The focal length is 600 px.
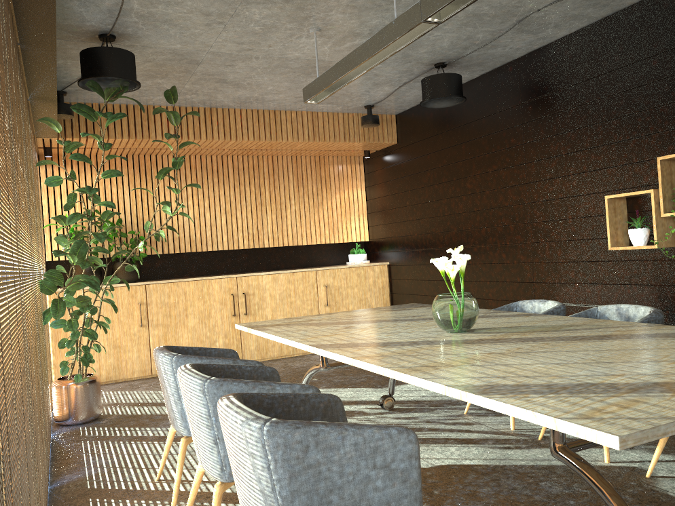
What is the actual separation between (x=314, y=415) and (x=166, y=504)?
5.37ft

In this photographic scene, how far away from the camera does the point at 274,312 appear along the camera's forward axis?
8731mm

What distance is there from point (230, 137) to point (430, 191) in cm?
283

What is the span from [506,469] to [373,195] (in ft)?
21.2

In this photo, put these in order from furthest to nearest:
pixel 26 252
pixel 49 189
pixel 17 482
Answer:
pixel 49 189 > pixel 26 252 > pixel 17 482

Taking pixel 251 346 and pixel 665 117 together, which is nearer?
pixel 665 117

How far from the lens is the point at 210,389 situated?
9.33 ft

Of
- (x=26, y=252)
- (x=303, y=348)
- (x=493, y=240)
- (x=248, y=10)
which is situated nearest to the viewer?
(x=26, y=252)

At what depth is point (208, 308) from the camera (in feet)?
27.3

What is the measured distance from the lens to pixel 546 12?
17.6 ft

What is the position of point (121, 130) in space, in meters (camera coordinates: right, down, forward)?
(-2.72, -1.54, 7.59)

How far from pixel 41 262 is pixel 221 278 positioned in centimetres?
259

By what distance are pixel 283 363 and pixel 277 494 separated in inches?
249

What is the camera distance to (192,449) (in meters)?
4.79

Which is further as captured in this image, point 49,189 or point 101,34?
point 49,189

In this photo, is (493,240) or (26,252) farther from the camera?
(493,240)

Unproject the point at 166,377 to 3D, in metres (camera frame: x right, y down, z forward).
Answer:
(-1.05, 0.77, 3.72)

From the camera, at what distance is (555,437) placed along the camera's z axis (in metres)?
2.48

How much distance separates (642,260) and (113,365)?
6.28m

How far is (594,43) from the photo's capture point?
18.7 ft

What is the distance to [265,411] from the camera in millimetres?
2582

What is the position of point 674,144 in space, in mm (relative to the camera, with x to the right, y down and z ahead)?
(2828, -914, 5032)

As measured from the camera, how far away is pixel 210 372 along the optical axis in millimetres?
3386
